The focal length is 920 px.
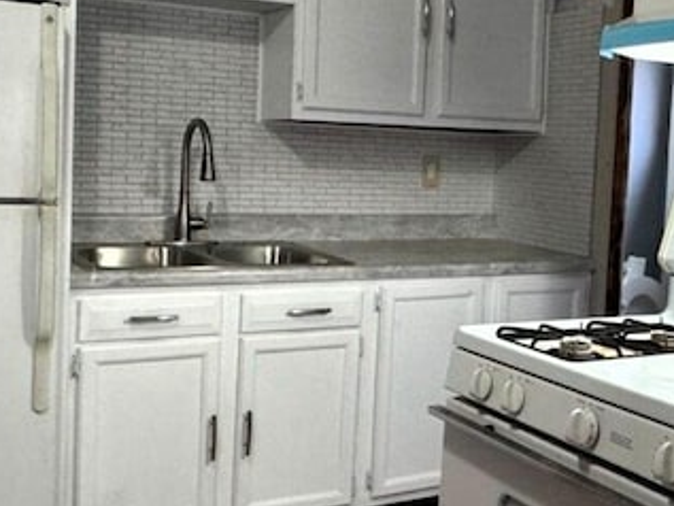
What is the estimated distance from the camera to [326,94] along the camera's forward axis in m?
3.07

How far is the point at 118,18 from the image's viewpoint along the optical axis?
3.04 meters

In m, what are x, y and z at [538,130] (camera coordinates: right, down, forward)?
(0.77, -0.47, 3.46)

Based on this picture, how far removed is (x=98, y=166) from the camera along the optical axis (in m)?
3.06

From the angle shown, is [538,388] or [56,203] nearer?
[538,388]

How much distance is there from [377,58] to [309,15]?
0.28m

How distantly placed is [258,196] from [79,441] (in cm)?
113

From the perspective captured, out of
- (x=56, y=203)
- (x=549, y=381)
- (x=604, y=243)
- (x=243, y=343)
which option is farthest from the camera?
(x=604, y=243)

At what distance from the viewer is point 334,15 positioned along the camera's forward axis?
120 inches

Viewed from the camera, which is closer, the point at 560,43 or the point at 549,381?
the point at 549,381

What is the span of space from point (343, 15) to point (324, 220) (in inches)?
30.7

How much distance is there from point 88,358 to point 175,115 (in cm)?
99

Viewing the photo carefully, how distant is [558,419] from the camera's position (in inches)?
61.4

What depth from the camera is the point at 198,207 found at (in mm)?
3234

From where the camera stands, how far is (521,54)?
3383 mm

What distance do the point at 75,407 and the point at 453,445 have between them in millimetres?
1143

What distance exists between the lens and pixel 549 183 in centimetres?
348

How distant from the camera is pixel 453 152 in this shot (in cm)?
367

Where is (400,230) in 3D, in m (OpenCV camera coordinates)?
(0.25, -0.09, 3.59)

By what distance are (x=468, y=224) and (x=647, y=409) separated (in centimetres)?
237

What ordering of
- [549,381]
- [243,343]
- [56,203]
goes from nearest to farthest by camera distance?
1. [549,381]
2. [56,203]
3. [243,343]

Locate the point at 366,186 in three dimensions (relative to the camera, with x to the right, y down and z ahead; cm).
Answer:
(12, -26, 351)
